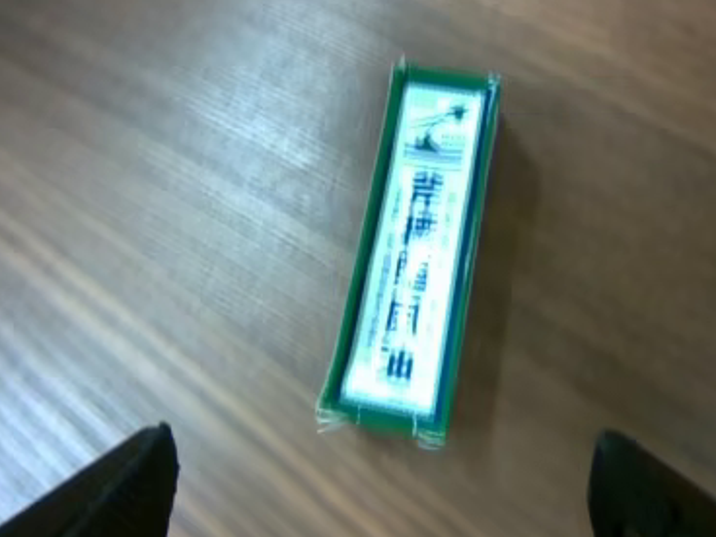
the slim green box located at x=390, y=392 distance from viewpoint: 15.2 cm.
lateral gap from the gripper to the slim green box: 0.2 cm right.
